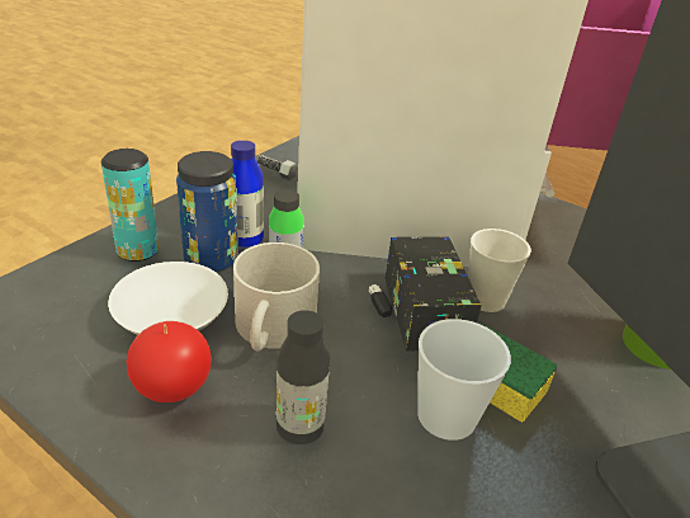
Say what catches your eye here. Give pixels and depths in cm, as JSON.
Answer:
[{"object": "bottle", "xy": [302, 380], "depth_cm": 50.9}, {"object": "cup", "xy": [496, 272], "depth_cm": 69.1}, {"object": "plug", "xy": [379, 301], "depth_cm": 71.4}, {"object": "jar", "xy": [208, 210], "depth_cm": 69.7}]

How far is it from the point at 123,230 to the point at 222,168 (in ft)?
0.49

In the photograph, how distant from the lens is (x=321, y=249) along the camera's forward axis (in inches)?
31.81

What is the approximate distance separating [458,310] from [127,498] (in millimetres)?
361

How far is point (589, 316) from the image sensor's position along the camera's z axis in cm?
74.3

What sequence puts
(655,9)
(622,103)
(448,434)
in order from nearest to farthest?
(448,434)
(622,103)
(655,9)

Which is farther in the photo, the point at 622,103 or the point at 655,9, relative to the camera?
the point at 655,9

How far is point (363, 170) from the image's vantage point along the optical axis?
737 mm

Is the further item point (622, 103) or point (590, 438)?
point (622, 103)

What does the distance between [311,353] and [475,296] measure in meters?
0.23

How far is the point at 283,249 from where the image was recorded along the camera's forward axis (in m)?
0.69

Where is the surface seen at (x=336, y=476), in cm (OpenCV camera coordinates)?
(-0.7, 19.0, 53.5)

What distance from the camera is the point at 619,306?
61.9 centimetres

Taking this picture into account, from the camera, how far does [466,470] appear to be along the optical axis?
21.70 inches

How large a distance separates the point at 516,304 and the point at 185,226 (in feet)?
1.34

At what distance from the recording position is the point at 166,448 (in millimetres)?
543

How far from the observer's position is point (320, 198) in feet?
2.50

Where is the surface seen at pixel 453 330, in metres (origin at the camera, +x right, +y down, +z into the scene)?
(0.103, 0.068, 0.583)
